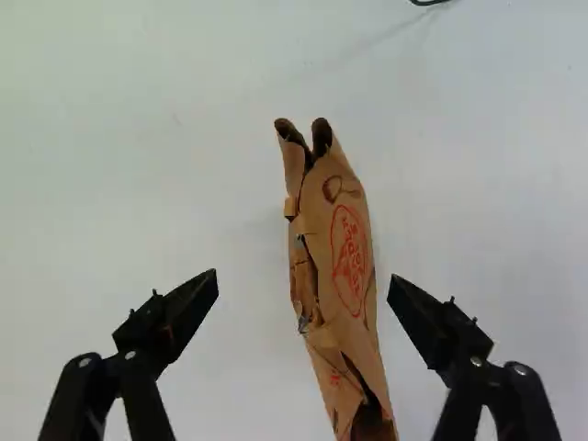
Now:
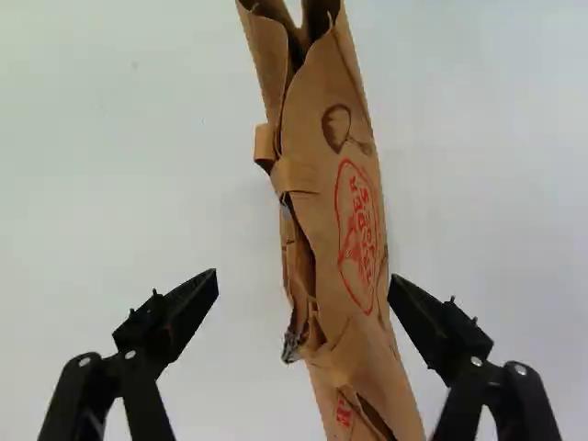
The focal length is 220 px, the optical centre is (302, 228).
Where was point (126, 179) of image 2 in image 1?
[163, 209]
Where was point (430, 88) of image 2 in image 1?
[408, 144]
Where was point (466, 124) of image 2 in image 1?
[436, 172]
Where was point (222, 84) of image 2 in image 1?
[245, 137]
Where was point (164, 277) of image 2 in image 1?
hidden
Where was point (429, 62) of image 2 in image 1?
[407, 125]
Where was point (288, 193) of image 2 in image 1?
[303, 235]
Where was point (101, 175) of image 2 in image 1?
[142, 205]
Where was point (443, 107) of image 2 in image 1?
[418, 158]
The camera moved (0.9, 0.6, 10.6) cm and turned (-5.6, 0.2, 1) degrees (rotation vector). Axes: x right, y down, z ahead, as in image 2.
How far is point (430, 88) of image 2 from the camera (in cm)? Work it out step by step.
Same point in image 1: (408, 144)
Lens distortion: small
With the camera's turn undone = (408, 144) rotated by (5.6, -0.2, -1) degrees = (410, 117)
Parallax in y = 117 − 88 = 29 px
Pixels from centre = 117 − 228 = -111 px
Depth = (focal length × move down − pixels from centre × move ahead) / parallax = (220 × 0.6 − (-111) × 10.6) / 29 = (132 − (-1176.6)) / 29 = 1308.6 / 29 = 45.1 cm
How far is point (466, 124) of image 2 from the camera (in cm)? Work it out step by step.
Same point in image 1: (436, 172)
Lens distortion: small
With the camera's turn undone = (436, 172) rotated by (5.6, -0.2, -1) degrees = (438, 146)
Parallax in x = 438 − 466 = -28 px
Pixels from centre = 438 − 302 = 136 px
Depth = (focal length × move right − pixels from centre × move ahead) / parallax = (220 × 0.9 − 136 × 10.6) / (-28) = (198 − 1441.6) / (-28) = -1243.6 / (-28) = 44.4 cm
